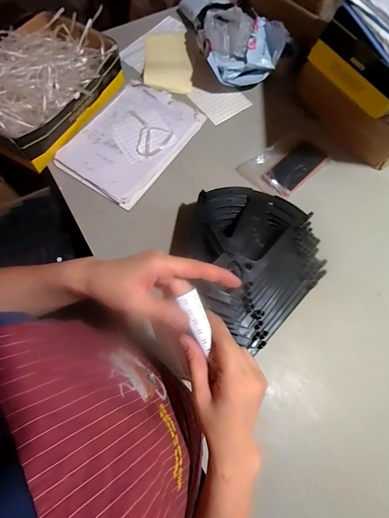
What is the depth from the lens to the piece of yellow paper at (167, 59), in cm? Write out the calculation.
Edge pixels: (171, 32), (171, 93)
Actual size across the view ~ 16.5 cm
Size in pixels = 93 - 32 = 61 px
Focal length ~ 290 px
Distance from the camera = focal length * actual size / size in pixels = 290 * 16.5 / 61 = 78.4 cm
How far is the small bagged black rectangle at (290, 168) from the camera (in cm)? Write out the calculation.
Edge pixels: (273, 188), (316, 147)
Actual size across the view ~ 13.7 cm
Size in pixels = sqrt((316 - 273)**2 + (188 - 147)**2) = 59 px
Distance from the camera = focal length * actual size / size in pixels = 290 * 13.7 / 59 = 67.3 cm
